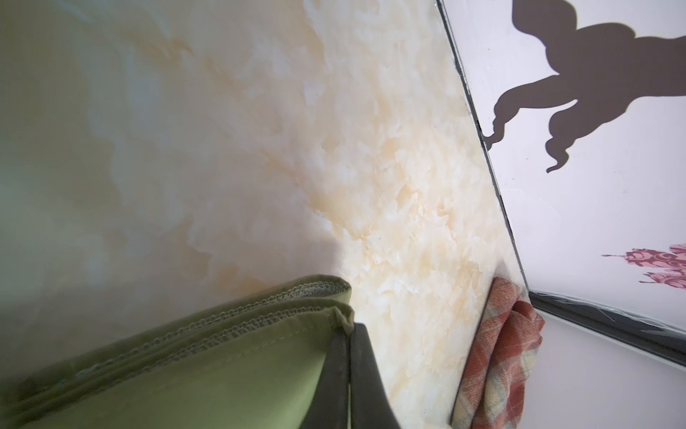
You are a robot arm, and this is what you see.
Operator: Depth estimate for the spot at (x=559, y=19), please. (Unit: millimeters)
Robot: Its depth is about 189 millimeters.
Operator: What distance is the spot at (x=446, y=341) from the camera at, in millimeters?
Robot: Around 275 millimeters.
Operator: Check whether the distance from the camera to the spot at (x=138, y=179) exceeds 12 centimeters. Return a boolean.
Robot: False
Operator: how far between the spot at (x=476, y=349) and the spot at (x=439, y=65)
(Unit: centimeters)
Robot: Around 33.8 centimeters, point to point.
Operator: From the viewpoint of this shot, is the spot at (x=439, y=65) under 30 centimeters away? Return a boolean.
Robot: True
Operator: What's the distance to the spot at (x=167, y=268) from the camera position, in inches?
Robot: Maybe 3.5 inches.
